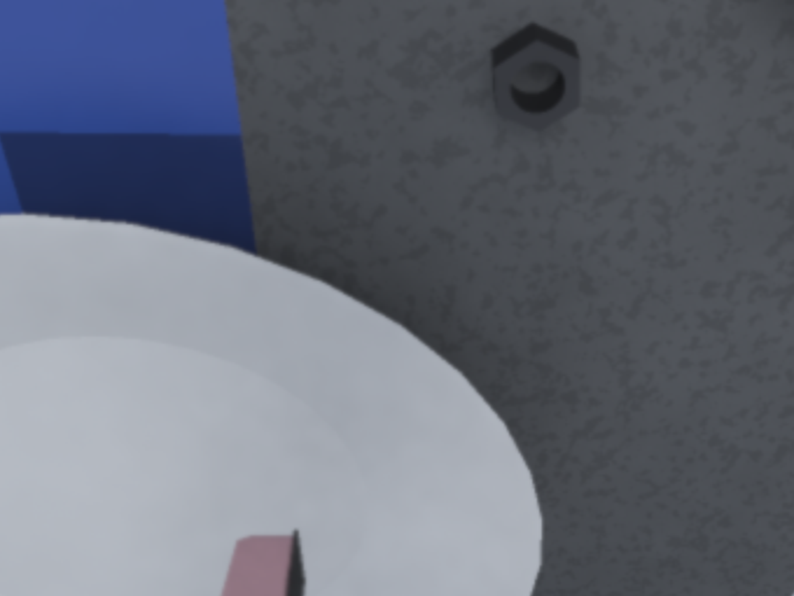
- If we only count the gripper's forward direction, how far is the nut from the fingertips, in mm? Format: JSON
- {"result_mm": 99}
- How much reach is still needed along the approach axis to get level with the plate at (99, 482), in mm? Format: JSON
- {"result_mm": 94}
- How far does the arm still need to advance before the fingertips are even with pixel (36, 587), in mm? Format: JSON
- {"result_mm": 92}
